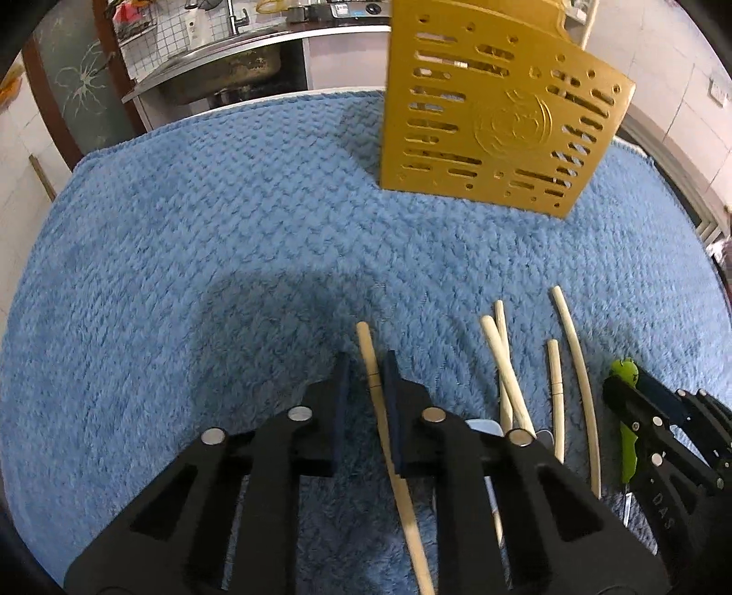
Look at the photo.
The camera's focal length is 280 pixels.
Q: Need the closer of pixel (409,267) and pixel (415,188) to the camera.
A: pixel (409,267)
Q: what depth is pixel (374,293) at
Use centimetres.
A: 14.6 cm
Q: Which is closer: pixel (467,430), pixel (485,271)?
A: pixel (467,430)
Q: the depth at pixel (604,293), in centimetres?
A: 14.9 cm
